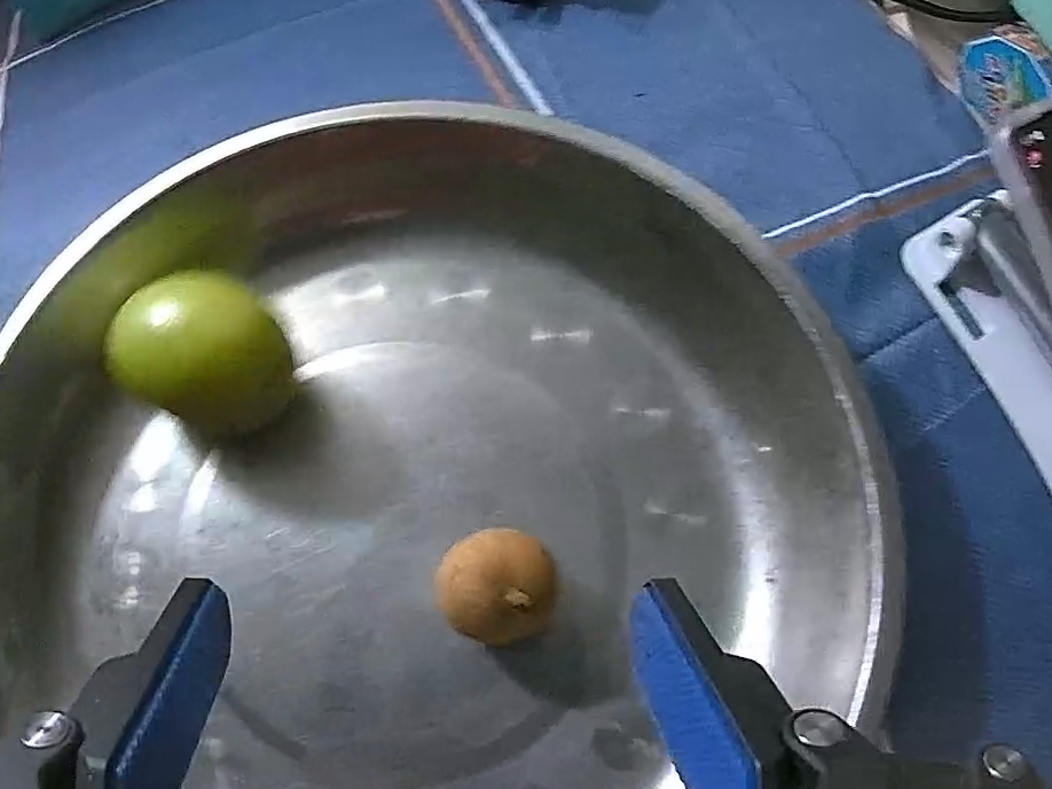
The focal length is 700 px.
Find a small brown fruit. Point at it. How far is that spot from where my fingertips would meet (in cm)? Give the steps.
Where the fingertips would meet: pixel (430, 601), depth ≈ 12.9 cm
Small brown fruit: pixel (497, 586), depth ≈ 14.2 cm
Forward = object depth - fingertip depth = 14.2 - 12.9 = 1.3 cm
Right of the fingertips ≈ 1.4 cm
Down from the fingertips ≈ 0.1 cm
Distance = √(forward² + right² + down²) = √(1.3² + 1.4² + 0.1²) = 1.9 cm
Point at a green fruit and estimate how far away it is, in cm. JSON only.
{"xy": [202, 368], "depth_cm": 16.0}
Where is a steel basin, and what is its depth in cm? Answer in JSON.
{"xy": [807, 309], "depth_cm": 15.0}
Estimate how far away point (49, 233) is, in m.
0.216
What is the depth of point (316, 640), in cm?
16.5
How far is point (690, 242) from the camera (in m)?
0.167
